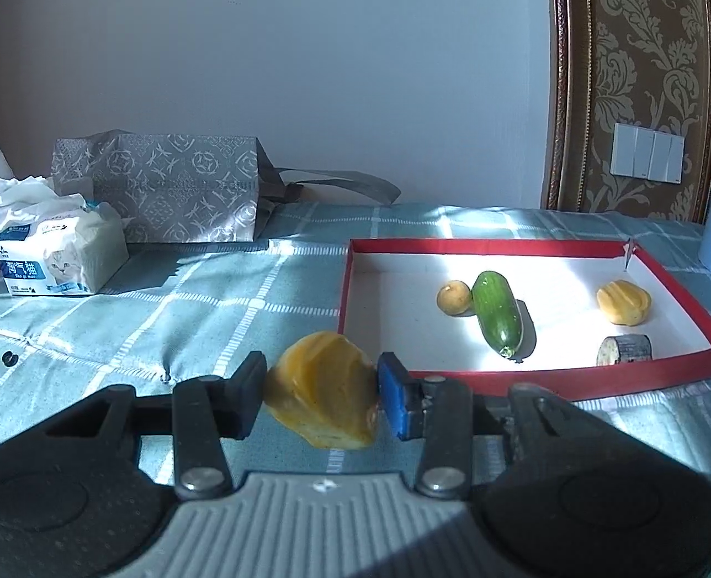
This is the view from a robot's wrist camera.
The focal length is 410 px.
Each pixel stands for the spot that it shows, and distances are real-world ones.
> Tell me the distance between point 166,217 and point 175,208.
1.4cm.
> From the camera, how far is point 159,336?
29.8cm.
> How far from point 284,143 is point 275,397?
64.3cm.
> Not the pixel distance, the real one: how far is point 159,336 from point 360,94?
53.3cm.
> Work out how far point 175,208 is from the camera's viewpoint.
42.8cm.
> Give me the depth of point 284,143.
69.4cm.
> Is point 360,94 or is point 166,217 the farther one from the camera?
Point 360,94.
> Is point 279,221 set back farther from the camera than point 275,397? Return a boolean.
True
